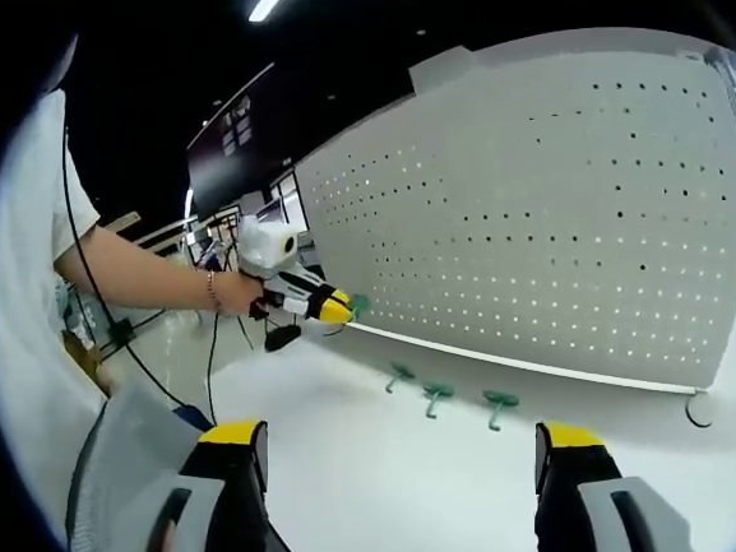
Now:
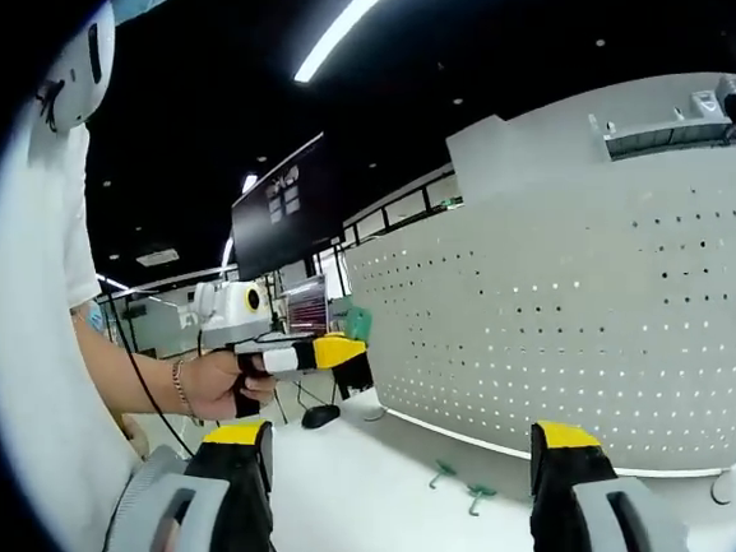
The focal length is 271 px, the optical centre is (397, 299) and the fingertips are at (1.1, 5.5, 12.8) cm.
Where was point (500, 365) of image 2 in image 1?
[466, 277]
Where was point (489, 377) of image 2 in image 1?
[454, 290]
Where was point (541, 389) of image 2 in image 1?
[510, 302]
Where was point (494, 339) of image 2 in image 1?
[458, 251]
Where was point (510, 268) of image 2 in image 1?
[470, 177]
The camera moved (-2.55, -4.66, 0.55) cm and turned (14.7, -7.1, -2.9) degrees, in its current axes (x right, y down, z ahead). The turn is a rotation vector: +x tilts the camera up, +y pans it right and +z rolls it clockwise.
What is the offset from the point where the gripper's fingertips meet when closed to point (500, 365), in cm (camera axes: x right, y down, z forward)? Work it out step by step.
Same point in image 1: (466, 277)
Lens distortion: too large to triangulate
Estimated depth ≈ 33.9 cm
Right of the camera ≈ 14.0 cm
Down from the camera ≈ 8.9 cm
Offset = (right, down, depth) − fingertips = (14.0, 8.9, 33.9) − (1.1, 5.5, 12.8) = (12.9, 3.4, 21.1) cm
Between the fingers? no
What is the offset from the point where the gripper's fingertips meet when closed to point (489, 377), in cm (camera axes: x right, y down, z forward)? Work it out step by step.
Same point in image 1: (454, 290)
Lens distortion: too large to triangulate
Estimated depth ≈ 35.7 cm
Right of the camera ≈ 13.0 cm
Down from the camera ≈ 11.2 cm
Offset = (right, down, depth) − fingertips = (13.0, 11.2, 35.7) − (1.1, 5.5, 12.8) = (11.9, 5.7, 22.9) cm
Between the fingers? no
